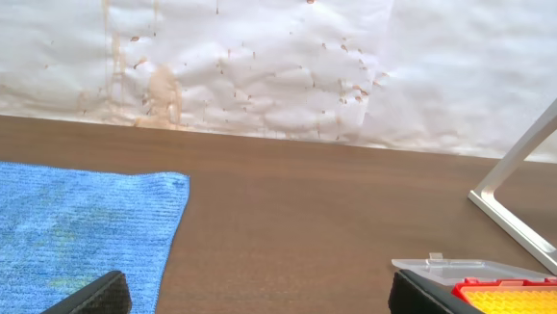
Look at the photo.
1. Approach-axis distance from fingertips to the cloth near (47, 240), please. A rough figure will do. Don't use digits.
one hundred seventy-one millimetres
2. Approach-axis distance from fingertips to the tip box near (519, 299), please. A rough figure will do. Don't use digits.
one hundred thirty-five millimetres
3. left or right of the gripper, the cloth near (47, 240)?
left
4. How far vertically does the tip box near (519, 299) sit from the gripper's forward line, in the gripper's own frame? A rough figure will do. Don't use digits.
down by one hundred forty-one millimetres
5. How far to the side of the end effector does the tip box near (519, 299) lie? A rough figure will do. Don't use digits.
right by two hundred twenty-two millimetres
